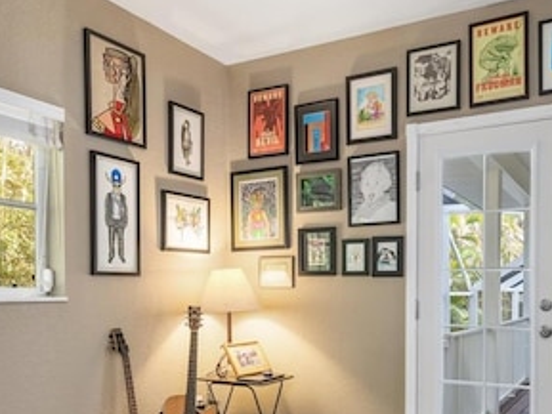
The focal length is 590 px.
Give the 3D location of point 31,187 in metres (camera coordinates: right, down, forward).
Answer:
(-1.16, -0.08, 2.89)

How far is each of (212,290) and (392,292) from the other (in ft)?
3.44

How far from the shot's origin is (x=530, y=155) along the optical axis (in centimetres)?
308

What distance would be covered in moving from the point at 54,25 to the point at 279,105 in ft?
4.64

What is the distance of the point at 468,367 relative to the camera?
3.12m

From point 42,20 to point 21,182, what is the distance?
30.1 inches

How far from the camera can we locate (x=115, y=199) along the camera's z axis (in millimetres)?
3182

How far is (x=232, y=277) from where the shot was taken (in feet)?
11.4

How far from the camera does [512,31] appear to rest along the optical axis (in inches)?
126

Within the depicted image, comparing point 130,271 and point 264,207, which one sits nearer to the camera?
point 130,271

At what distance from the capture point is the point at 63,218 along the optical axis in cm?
292

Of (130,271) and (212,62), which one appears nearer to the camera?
(130,271)

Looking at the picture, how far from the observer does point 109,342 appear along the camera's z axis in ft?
10.1

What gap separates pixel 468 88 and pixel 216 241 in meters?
1.80

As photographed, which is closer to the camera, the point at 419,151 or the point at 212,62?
the point at 419,151

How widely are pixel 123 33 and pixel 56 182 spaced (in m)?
0.95

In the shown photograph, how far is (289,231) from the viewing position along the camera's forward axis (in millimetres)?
3747

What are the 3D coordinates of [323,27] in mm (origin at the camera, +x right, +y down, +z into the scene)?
(287, -1033, 3612)

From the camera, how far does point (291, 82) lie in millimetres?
3868

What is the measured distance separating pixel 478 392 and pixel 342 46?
7.14 feet

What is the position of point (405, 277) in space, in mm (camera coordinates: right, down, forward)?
(746, 411, 3328)
